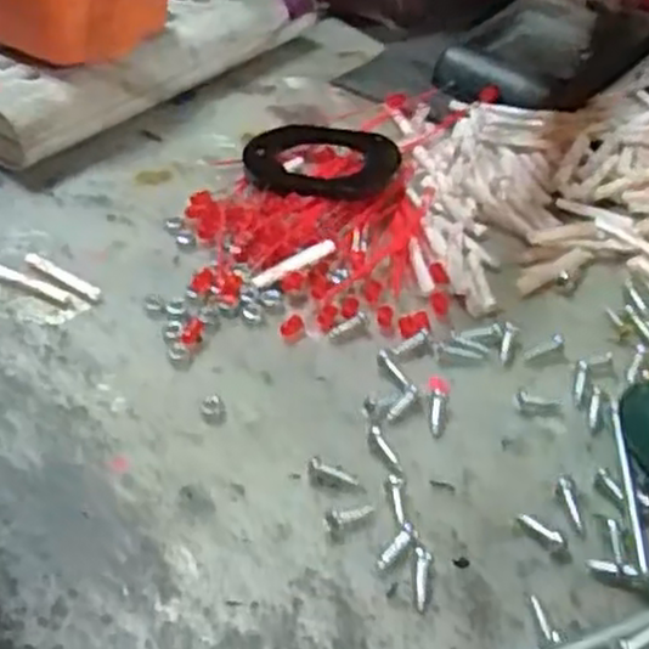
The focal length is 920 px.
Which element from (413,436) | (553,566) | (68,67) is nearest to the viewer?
(553,566)

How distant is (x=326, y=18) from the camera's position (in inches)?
17.95

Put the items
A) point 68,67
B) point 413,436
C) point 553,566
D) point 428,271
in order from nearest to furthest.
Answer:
point 553,566, point 413,436, point 428,271, point 68,67

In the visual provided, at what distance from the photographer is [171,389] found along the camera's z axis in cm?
26.5

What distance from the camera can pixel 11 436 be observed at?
24.7 centimetres

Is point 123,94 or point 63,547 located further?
point 123,94

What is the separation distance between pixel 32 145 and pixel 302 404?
15.1 cm

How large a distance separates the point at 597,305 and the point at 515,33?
7.09 inches

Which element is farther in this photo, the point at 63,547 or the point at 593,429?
the point at 593,429

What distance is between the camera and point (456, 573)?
228mm

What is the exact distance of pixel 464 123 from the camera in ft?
1.228

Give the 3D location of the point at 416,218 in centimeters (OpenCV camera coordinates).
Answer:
(3.2, -3.8, 32.9)

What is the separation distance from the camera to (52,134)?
33.5 centimetres

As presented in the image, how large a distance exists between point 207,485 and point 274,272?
0.085 m

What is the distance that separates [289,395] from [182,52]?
172mm

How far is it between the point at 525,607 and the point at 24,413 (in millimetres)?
141

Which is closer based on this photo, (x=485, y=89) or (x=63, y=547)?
(x=63, y=547)

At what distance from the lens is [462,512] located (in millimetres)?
242

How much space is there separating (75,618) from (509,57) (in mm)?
308

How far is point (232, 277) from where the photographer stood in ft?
0.972

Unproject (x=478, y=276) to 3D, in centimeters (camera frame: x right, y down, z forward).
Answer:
(5.0, -1.6, 30.8)

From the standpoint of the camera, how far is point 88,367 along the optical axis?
26.9 cm

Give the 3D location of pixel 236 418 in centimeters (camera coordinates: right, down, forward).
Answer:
(-2.5, 2.6, 25.7)
